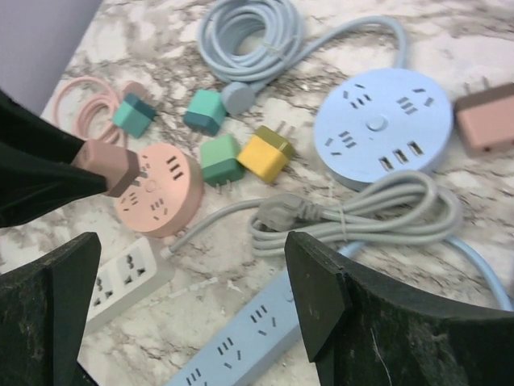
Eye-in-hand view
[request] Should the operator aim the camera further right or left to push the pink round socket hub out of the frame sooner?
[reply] Right.
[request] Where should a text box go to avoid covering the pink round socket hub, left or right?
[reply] Right.
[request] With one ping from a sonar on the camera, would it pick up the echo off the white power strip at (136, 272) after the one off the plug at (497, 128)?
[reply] Yes.
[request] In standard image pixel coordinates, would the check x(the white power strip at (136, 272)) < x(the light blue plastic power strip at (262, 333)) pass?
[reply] Yes.
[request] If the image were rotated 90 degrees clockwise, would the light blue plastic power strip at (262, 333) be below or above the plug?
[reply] Above.
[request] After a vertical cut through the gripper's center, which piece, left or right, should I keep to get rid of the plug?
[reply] Left.
